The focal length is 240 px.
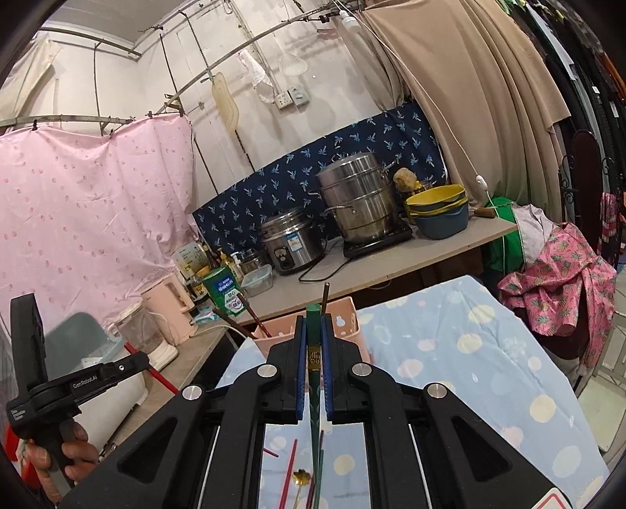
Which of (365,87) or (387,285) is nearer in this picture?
(387,285)

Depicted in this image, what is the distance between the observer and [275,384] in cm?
7.2

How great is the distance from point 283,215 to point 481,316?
0.851m

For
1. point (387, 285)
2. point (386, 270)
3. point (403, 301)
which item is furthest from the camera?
point (387, 285)

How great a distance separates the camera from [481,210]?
2.495 feet

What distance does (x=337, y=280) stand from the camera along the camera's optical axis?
0.821m

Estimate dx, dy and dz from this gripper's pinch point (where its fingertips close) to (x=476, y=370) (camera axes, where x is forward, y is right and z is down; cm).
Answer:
(16.9, 25.9, 13.7)

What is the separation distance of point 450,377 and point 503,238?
680mm

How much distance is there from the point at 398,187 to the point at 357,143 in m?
0.347

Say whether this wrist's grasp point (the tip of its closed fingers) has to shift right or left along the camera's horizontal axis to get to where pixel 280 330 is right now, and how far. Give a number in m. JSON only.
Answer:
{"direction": "left", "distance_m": 0.068}

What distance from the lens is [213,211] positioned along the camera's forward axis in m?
1.336

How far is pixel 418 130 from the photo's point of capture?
975mm

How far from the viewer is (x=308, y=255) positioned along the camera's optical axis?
106.9cm

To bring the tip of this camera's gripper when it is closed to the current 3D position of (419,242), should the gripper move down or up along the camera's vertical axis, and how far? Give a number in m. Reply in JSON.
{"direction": "up", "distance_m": 0.110}

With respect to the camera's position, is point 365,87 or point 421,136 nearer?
point 421,136

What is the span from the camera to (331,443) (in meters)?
0.298

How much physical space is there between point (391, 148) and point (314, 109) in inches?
19.03

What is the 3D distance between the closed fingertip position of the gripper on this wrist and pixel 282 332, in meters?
0.347

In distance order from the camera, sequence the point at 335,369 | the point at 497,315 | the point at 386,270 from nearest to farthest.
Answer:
the point at 335,369, the point at 497,315, the point at 386,270

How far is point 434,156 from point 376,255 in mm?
584

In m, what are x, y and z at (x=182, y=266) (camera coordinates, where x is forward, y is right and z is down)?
(1.196, -0.725, 0.020)

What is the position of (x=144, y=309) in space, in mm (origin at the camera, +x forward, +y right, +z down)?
(731, -637, 172)

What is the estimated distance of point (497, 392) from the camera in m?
0.241

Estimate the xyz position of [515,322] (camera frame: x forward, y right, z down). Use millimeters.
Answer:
(334, 382, 112)

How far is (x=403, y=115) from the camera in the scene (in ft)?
3.242

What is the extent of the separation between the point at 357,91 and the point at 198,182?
1118 millimetres

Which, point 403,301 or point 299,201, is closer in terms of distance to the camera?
point 403,301
